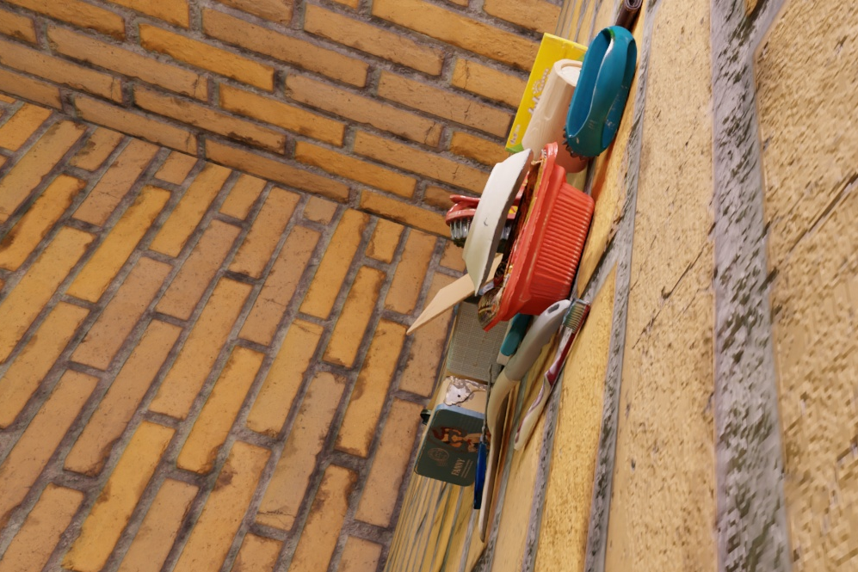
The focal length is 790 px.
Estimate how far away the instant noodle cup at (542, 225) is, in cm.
84.2
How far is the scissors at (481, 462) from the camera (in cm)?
93.0
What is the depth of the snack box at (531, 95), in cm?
109.3
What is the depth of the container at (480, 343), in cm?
117.8
